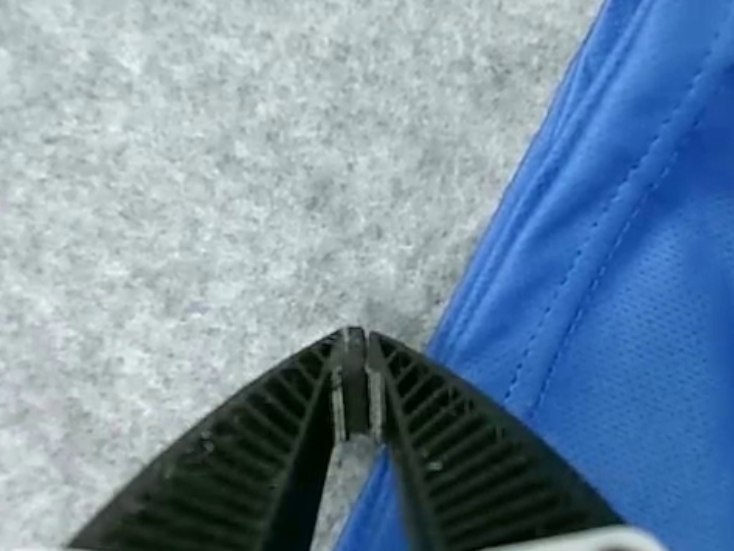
How far is the spot at pixel (75,73) from me, looking through this camera? Tell me briefly.
=> Estimated at 0.123 m.
dist the spot at pixel (3,87) to the spot at pixel (534,20)? Tell me briefly.
=> It's about 0.093 m.
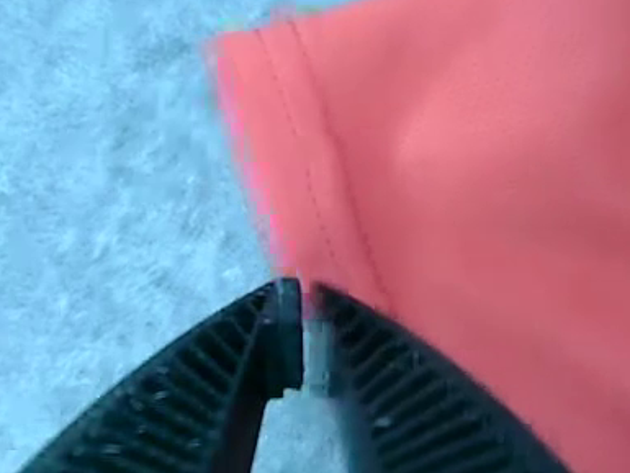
How far is the spot at pixel (586,128) from me, looking through this camera? Tell me briefly.
=> Estimated at 0.135 m.
dist the spot at pixel (442,424) to the spot at pixel (408,441)? Tell me briefly.
=> It's about 0.005 m.
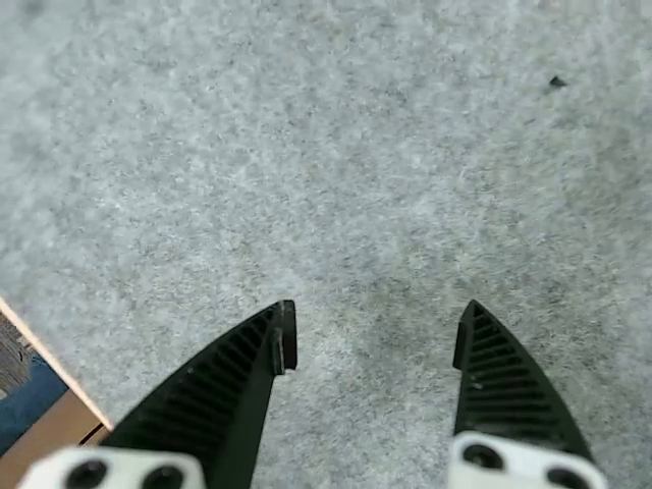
How far is the spot at pixel (650,197) from me, looking through this camera? Tell me briefly.
=> Estimated at 0.155 m.
dist the spot at pixel (310,288) to the spot at pixel (464,218)? Tell me briefly.
=> It's about 0.060 m.
